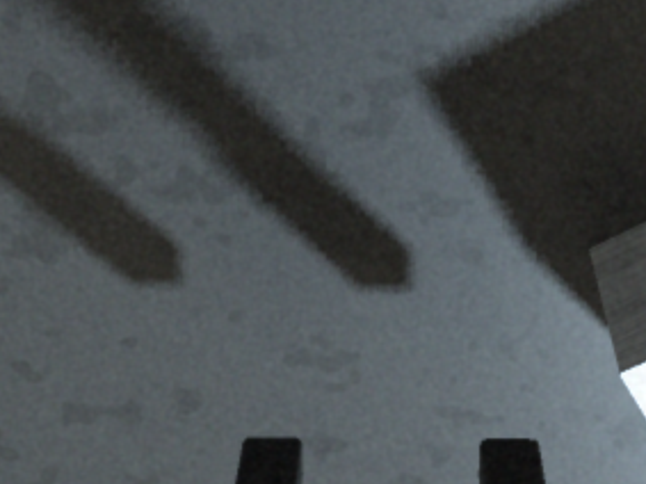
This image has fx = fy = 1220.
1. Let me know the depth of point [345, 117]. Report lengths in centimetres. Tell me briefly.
Around 17.3cm.
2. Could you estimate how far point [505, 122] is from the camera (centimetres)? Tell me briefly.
Looks like 17.1cm.
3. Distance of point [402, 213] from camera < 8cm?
No
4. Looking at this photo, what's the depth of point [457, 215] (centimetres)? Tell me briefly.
17.9cm from the camera.
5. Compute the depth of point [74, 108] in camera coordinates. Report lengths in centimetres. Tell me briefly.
Around 17.5cm.
